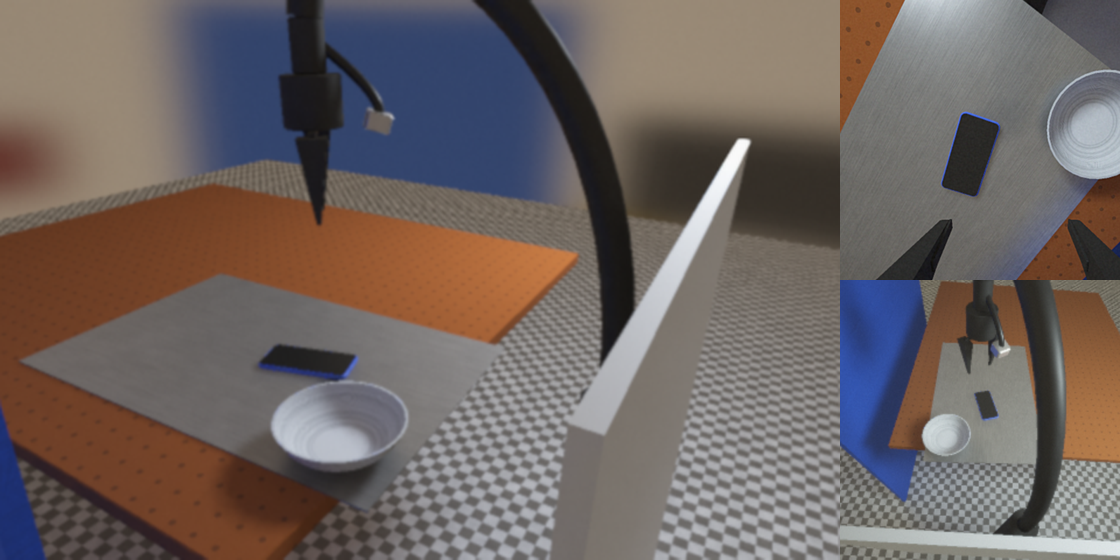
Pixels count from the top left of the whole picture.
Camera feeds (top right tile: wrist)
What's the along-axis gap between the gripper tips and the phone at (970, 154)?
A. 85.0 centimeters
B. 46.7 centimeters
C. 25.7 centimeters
C
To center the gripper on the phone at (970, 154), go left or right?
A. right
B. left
B
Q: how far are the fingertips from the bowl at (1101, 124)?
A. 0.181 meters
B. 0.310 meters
B
